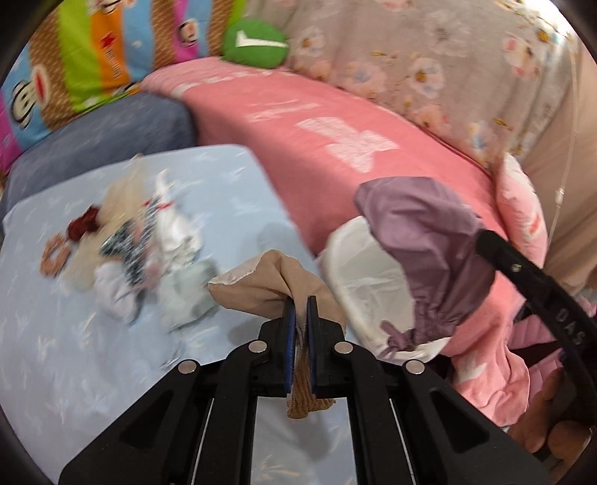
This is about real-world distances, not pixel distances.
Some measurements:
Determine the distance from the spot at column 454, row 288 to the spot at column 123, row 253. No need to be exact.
0.31 m
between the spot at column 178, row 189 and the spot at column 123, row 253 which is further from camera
The spot at column 178, row 189
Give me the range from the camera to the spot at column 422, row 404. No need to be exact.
0.05 m
